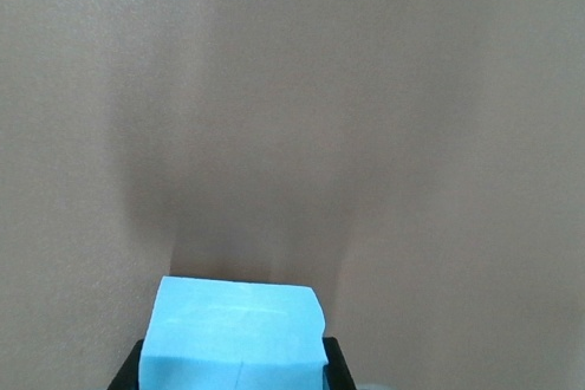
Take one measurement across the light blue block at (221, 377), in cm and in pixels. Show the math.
True size ≈ 5.0 cm
Opposite edges: (139, 374), (322, 382)
Size in the image = √((322 − 139)² + (382 − 374)²) = 183 px
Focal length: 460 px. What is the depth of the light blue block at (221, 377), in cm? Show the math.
Distance from the camera = focal length × true size ÷ size in the image = 460 × 5.0 ÷ 183 = 12.6 cm
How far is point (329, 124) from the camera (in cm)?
18.7
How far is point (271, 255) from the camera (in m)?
0.196
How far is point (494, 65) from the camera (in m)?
0.191
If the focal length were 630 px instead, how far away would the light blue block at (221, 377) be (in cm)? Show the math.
Distance from the camera = focal length × true size ÷ size in the image = 630 × 5.0 ÷ 183 = 17.2 cm
